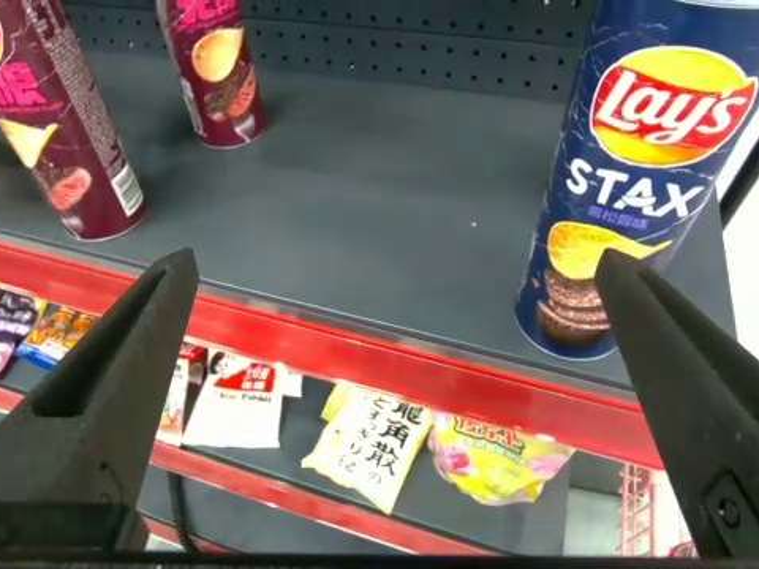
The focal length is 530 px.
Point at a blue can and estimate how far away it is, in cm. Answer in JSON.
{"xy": [683, 57], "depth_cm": 16.5}
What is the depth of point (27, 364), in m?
0.83
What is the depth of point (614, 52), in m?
0.18
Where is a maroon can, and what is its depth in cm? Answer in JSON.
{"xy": [10, 40], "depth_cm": 28.0}
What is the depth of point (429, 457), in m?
0.69
